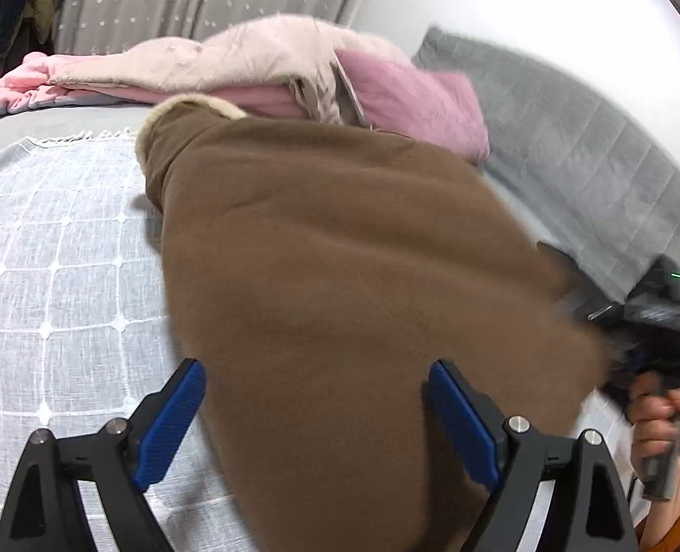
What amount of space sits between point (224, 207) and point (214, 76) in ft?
1.818

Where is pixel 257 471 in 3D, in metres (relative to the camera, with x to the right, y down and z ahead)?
(-0.029, 0.072, 0.093)

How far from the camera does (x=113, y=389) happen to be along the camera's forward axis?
0.149m

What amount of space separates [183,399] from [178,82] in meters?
0.655

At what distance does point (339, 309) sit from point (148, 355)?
151 millimetres

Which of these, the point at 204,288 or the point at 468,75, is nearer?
the point at 204,288

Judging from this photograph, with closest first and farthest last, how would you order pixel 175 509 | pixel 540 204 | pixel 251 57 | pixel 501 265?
pixel 175 509, pixel 501 265, pixel 251 57, pixel 540 204

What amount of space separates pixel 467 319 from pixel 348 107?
702 mm

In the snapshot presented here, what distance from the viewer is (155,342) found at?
0.619 feet

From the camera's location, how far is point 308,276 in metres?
0.134

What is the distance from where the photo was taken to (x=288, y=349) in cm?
11.6

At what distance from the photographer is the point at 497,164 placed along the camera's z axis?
40.44 inches

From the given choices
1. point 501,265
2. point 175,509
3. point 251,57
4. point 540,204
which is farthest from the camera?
point 540,204

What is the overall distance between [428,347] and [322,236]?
0.241ft

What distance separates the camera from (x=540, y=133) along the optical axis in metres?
0.876

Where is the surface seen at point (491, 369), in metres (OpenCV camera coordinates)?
(0.071, 0.042, 0.123)

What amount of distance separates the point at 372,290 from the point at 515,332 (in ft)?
0.273

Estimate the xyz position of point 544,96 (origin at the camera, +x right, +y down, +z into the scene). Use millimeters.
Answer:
(818, -709, 834)

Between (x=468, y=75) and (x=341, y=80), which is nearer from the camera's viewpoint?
(x=341, y=80)

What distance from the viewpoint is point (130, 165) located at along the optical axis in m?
0.317

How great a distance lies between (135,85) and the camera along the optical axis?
16.86 inches

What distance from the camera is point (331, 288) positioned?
13.2 cm

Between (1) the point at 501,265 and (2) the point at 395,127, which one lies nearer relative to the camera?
(1) the point at 501,265
